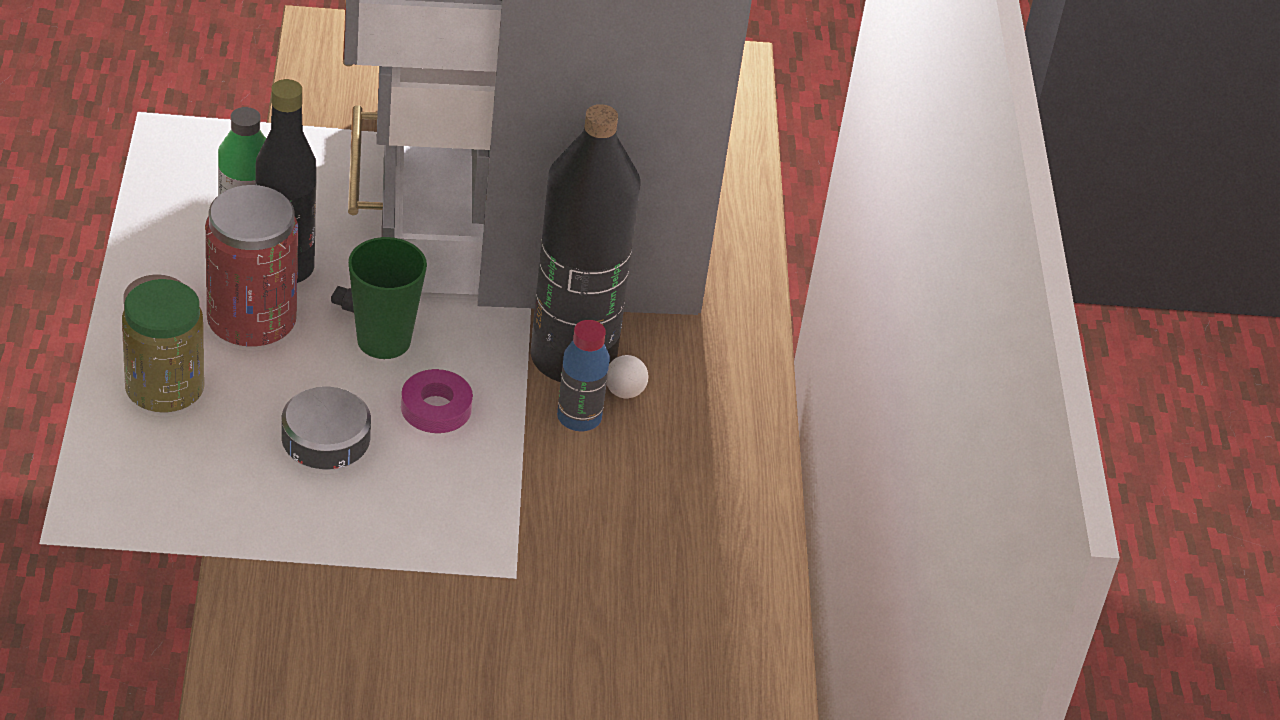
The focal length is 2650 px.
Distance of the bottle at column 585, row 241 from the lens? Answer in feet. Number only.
8.2
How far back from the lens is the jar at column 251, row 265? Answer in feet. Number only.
8.3
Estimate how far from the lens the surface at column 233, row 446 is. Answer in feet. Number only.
8.3
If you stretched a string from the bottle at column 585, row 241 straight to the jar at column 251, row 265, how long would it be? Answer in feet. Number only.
1.1
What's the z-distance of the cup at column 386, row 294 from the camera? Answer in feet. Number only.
8.4
